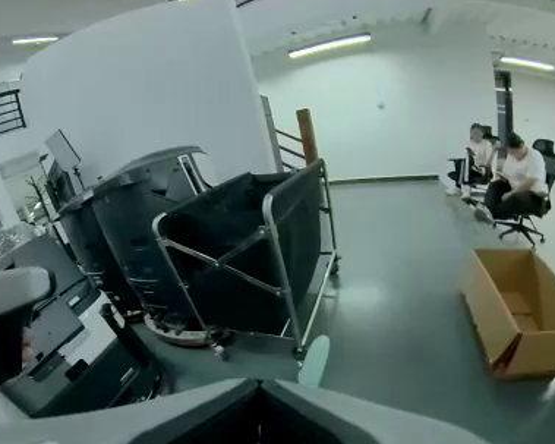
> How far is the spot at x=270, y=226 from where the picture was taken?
About 0.60m.
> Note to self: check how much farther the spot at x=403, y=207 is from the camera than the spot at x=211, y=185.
About 1.25m.
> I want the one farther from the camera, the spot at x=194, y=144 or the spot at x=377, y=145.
The spot at x=377, y=145.
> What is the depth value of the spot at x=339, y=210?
About 2.76m.
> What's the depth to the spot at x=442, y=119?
About 3.03m.
